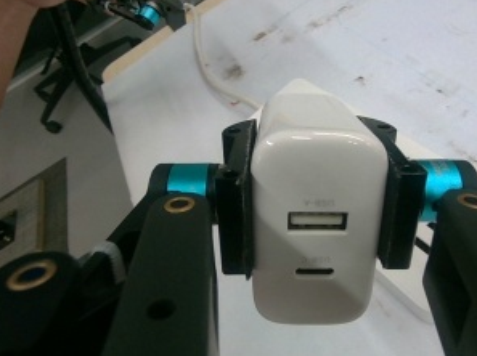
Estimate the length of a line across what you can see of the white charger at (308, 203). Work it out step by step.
Physical size ≈ 3.2 cm
Edges: (253, 197), (381, 212)
Apparent size = sqrt((381 - 253)^2 + (212 - 197)^2) = 129 px
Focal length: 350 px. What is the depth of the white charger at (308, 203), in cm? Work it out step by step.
Depth = focal length * physical size / apparent size = 350 * 3.2 / 129 = 8.7 cm
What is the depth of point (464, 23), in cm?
33.3
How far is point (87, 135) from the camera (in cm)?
171.0
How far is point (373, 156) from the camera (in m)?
0.083
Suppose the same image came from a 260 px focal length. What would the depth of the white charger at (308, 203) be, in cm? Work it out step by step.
Depth = focal length * physical size / apparent size = 260 * 3.2 / 129 = 6.4 cm
